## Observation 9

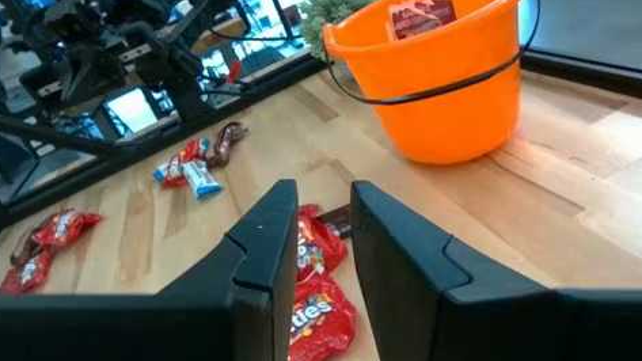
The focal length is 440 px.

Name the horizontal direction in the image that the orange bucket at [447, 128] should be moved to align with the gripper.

left

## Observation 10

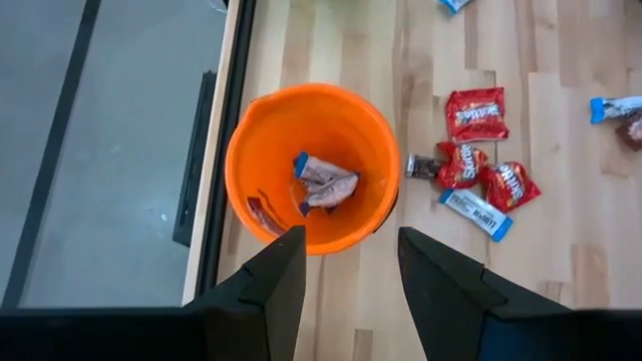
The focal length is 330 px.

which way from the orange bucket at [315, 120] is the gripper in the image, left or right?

right

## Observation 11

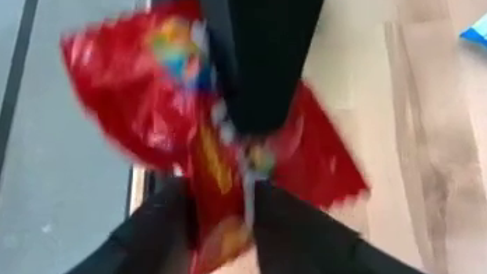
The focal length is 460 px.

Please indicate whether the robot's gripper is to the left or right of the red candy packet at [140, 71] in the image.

right

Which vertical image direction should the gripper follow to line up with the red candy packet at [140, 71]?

up

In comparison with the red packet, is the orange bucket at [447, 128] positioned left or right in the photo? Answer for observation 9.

right

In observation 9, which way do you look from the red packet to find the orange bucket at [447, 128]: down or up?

up

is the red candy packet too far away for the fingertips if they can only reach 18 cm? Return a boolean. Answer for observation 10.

true

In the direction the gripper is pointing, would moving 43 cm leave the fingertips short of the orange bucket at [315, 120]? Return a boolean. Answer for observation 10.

false

